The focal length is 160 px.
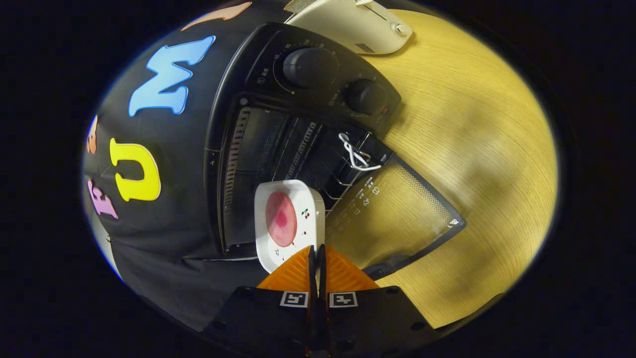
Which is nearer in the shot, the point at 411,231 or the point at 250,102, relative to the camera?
the point at 250,102

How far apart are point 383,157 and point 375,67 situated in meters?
0.203

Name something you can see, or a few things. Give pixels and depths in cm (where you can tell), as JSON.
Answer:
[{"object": "cream-coloured appliance", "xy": [357, 25]}, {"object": "black toaster oven", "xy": [248, 74], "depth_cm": 7.2}, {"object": "white square plate", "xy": [308, 197]}, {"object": "wooden table", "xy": [472, 124]}, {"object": "white looped cord", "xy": [354, 156]}, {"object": "wire rack", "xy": [337, 186]}]

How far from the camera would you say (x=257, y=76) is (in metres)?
0.076

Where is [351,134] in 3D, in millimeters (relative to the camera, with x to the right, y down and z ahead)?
(29, -56, 157)

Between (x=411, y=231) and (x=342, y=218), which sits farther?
(x=342, y=218)

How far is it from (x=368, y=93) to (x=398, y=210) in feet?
0.493

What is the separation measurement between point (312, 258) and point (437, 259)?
14.6 centimetres

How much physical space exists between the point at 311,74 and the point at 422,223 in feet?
0.638

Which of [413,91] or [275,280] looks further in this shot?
[413,91]

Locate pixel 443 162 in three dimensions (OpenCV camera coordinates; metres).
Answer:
(0.128, -0.023, 0.133)

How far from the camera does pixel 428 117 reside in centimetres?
14.3

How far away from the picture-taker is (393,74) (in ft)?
0.559

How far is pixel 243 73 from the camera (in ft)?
0.230

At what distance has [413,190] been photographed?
16.0 centimetres

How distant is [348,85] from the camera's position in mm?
111

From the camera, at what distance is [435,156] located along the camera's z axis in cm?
14.0

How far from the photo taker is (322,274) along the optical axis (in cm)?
9.2
